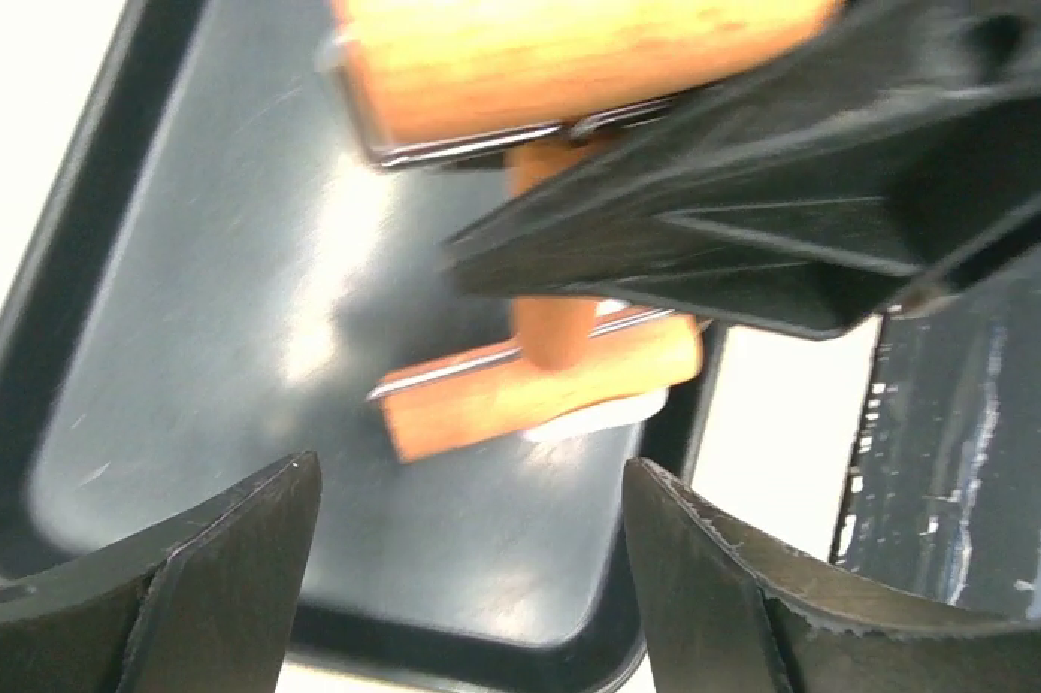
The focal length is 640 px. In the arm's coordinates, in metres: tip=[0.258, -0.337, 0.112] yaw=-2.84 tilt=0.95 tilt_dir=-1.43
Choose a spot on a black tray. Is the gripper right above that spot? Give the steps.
Black tray: pixel (230, 290)
Going straight down, the gripper lands at: (436, 455)
Gap right in the image ~ -0.071 m
Gap up in the image ~ 0.058 m
Image right, in the arm's axes = (cos(yaw), sin(yaw)) = (cos(-2.84), sin(-2.84)) = (-0.955, -0.297)
Image up, in the arm's axes = (-sin(yaw), cos(yaw)) = (0.297, -0.955)
Move = gap right * image right + gap up * image up = -0.071 * (-0.955, -0.297) + 0.058 * (0.297, -0.955) = (0.085, -0.034) m
Target = tip + move = (0.258, -0.337) + (0.085, -0.034) = (0.343, -0.371) m
Length of the move = sqrt(0.085**2 + (-0.034)**2) = 0.092 m
Lined up (within 0.02 m)? 0.092 >= 0.02, so no
